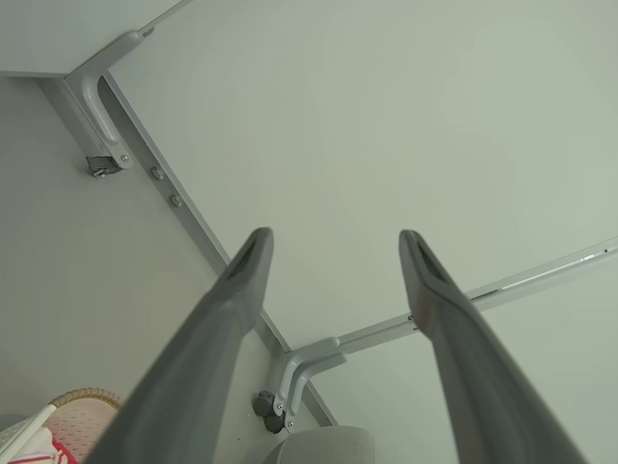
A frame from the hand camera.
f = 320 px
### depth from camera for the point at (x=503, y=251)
Approx. 82.2 cm.

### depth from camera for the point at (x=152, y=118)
Approx. 76.4 cm.

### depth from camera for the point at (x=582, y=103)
Approx. 65.7 cm.

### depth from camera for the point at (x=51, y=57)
Approx. 52.6 cm.

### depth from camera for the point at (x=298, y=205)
Approx. 82.2 cm.

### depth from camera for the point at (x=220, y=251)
Approx. 90.0 cm.

